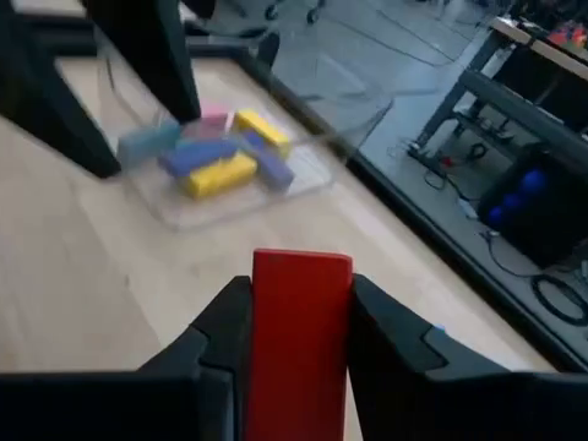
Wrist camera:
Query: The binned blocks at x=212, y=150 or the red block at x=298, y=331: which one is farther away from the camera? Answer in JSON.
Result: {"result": "binned blocks"}
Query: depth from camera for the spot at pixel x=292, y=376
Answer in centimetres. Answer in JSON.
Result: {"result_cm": 9.5}
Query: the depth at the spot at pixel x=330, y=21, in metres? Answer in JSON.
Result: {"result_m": 4.132}
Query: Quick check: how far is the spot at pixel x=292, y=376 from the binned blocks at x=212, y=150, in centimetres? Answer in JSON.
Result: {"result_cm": 29.4}
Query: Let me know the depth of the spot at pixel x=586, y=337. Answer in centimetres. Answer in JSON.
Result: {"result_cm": 193.9}
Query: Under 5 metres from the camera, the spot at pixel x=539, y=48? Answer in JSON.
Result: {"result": true}
